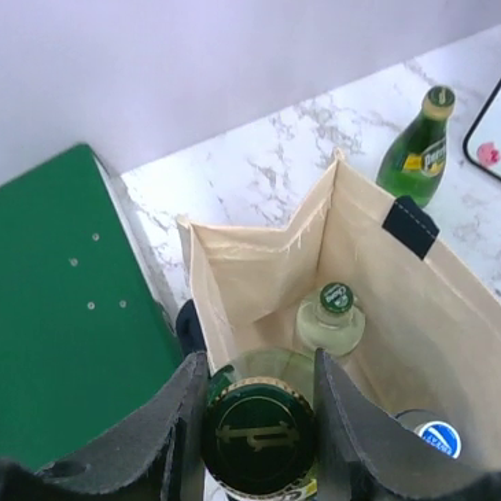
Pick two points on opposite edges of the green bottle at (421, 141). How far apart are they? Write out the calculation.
Actual size ≈ 4.8 cm
Opposite edges: (402, 132), (445, 153)
Apparent size = √((445 - 402)² + (153 - 132)²) = 48 px
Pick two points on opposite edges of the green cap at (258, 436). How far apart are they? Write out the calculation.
Actual size ≈ 2.6 cm
Opposite edges: (258, 378), (258, 497)
Apparent size = 497 - 378 = 119 px
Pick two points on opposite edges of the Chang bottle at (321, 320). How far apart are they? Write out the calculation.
Actual size ≈ 6.0 cm
Opposite edges: (297, 320), (364, 320)
Apparent size = 364 - 297 = 67 px
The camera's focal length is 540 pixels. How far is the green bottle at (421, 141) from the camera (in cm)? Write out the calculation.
Depth = focal length · actual size / apparent size = 540 · 4.8 / 48 = 54.0 cm
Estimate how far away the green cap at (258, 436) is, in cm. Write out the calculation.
Depth = focal length · actual size / apparent size = 540 · 2.6 / 119 = 11.8 cm
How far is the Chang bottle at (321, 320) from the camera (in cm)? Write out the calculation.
Depth = focal length · actual size / apparent size = 540 · 6.0 / 67 = 48.4 cm
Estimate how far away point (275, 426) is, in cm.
11.9
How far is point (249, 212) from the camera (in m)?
0.658
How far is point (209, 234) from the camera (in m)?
0.367
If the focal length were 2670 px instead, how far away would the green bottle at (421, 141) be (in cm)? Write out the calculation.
Depth = focal length · actual size / apparent size = 2670 · 4.8 / 48 = 267.0 cm
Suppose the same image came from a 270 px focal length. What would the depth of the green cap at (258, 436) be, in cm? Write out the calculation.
Depth = focal length · actual size / apparent size = 270 · 2.6 / 119 = 5.9 cm
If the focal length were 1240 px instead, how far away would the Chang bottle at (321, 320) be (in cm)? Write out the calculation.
Depth = focal length · actual size / apparent size = 1240 · 6.0 / 67 = 111.0 cm
